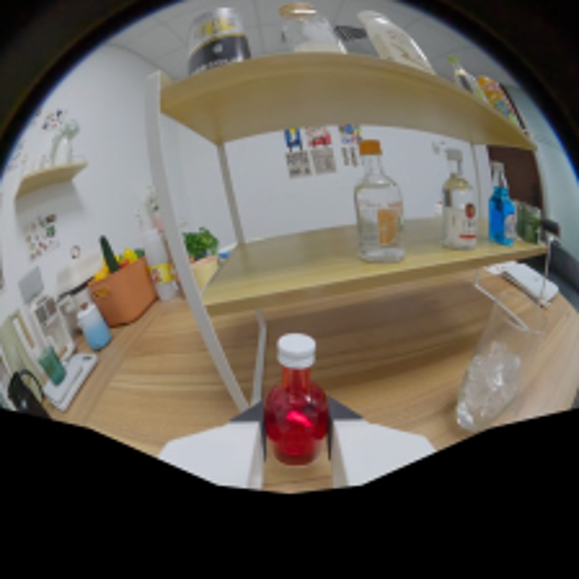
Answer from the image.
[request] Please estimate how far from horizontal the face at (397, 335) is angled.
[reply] 0°
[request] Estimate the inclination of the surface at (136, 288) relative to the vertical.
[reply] 7°
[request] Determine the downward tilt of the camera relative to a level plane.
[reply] 24°
